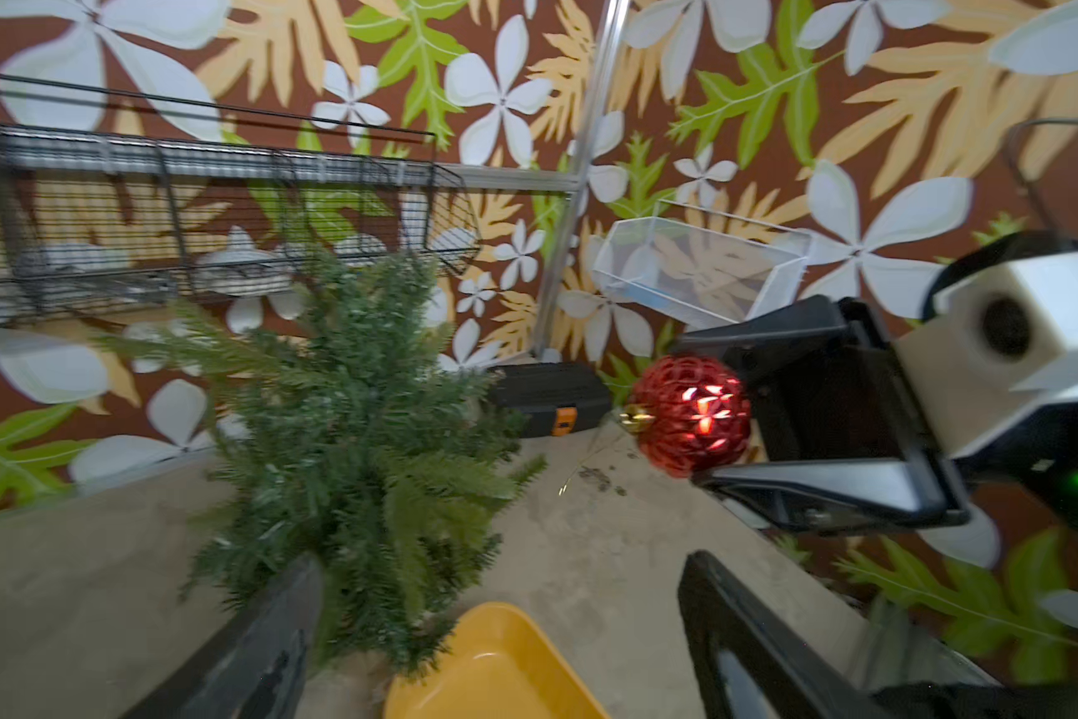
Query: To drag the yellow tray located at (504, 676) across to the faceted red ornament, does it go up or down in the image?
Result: up
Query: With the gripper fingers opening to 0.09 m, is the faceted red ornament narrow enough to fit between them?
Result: yep
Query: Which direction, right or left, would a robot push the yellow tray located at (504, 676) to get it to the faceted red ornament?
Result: right
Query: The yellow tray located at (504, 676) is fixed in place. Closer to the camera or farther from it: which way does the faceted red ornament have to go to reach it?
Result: farther
